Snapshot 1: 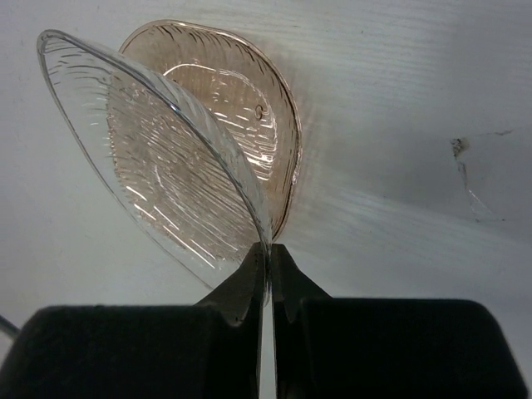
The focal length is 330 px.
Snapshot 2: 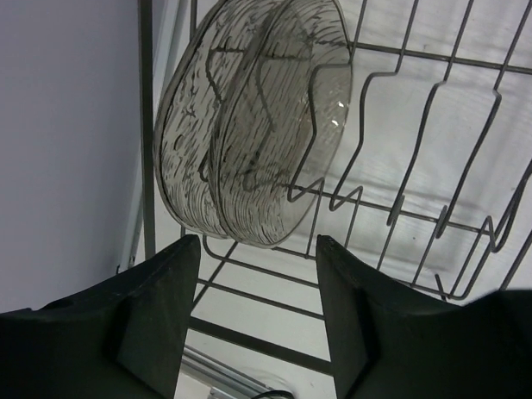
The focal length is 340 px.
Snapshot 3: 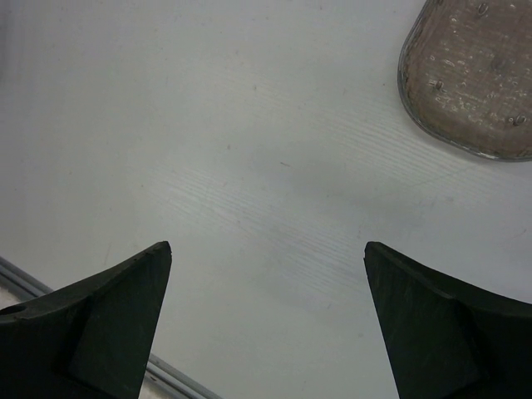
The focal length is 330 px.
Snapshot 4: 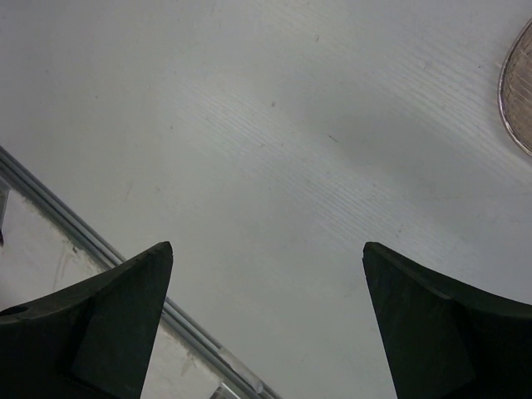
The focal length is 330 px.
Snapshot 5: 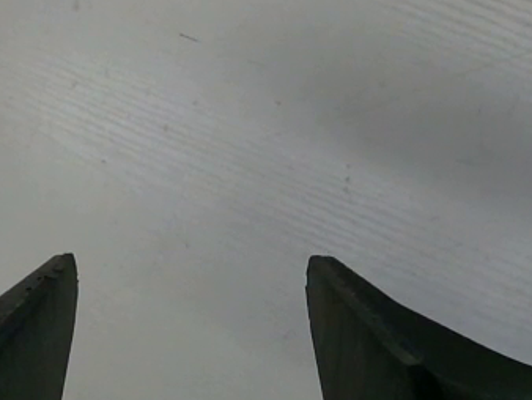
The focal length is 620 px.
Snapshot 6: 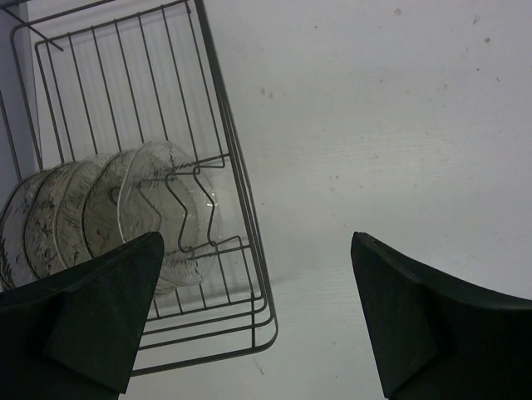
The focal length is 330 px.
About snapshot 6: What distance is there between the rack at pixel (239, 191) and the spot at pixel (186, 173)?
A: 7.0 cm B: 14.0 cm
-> A: 7.0 cm
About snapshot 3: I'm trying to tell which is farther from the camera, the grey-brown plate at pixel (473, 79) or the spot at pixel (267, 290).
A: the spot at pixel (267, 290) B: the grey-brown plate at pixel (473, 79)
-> A: the spot at pixel (267, 290)
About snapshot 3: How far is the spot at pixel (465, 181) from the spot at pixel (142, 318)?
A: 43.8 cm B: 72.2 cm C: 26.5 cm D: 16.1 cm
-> C: 26.5 cm
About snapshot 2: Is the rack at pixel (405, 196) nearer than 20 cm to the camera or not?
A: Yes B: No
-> B: No
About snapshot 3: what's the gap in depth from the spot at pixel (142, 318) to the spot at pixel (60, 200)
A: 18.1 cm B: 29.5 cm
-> B: 29.5 cm
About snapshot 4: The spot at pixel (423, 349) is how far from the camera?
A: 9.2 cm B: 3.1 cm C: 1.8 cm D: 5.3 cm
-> A: 9.2 cm
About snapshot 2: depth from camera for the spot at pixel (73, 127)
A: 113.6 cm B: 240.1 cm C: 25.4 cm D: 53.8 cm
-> C: 25.4 cm
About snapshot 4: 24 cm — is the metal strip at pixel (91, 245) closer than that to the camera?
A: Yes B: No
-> B: No
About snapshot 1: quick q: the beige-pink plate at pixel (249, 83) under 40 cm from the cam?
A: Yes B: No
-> A: Yes
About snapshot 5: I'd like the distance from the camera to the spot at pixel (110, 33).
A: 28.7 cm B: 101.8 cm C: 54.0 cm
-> A: 28.7 cm
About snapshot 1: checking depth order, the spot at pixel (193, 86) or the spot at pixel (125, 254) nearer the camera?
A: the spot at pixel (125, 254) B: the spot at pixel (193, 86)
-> B: the spot at pixel (193, 86)
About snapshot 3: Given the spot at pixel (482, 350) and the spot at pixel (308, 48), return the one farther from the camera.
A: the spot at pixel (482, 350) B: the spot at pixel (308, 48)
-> B: the spot at pixel (308, 48)
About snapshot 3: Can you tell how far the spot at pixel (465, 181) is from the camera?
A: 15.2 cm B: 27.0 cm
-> B: 27.0 cm
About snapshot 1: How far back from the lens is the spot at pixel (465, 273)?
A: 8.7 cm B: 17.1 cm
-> B: 17.1 cm
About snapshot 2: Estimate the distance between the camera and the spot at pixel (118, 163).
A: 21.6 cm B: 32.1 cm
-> B: 32.1 cm
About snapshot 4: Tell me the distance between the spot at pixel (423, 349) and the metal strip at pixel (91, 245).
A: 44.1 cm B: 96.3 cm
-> A: 44.1 cm
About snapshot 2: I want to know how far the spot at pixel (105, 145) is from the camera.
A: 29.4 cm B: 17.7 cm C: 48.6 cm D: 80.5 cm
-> A: 29.4 cm
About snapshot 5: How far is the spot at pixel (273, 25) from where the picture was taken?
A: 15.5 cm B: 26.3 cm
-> B: 26.3 cm
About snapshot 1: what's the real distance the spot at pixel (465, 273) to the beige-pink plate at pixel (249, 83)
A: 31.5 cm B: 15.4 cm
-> B: 15.4 cm
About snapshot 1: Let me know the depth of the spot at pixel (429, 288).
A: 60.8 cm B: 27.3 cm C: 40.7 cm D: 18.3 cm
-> D: 18.3 cm
